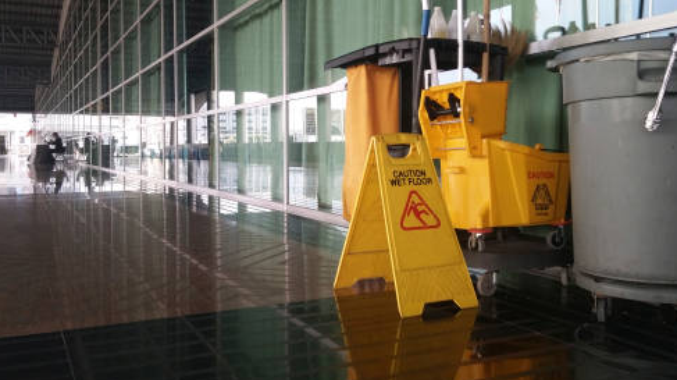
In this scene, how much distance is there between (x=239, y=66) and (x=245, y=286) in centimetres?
574

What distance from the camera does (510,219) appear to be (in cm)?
297

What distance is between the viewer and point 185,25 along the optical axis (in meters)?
10.7

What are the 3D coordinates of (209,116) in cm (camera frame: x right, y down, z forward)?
(-214, -122, 959)

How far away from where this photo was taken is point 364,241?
3028 millimetres

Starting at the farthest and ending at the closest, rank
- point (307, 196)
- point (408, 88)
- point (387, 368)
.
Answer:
point (307, 196), point (408, 88), point (387, 368)

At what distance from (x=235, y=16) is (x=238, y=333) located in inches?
266

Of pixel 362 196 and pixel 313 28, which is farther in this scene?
pixel 313 28

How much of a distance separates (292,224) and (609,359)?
4173 millimetres

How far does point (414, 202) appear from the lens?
278cm

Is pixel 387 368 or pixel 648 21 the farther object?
pixel 648 21

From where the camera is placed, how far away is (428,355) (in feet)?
6.97

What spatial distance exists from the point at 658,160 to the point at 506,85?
918 millimetres

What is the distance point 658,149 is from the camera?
2.31m

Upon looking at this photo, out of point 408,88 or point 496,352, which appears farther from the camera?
point 408,88

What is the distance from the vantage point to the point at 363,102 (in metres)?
3.74

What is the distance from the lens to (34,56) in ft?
136

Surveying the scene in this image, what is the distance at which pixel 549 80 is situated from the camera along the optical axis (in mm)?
3578

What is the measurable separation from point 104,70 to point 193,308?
19.2 meters

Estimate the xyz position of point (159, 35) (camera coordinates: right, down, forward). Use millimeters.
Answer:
(-3955, -3404, 12682)

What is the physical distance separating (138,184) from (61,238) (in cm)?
806

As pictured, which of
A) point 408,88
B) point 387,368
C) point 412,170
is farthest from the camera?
point 408,88

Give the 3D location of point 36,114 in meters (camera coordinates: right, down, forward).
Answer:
(-31.12, -7.75, 59.45)
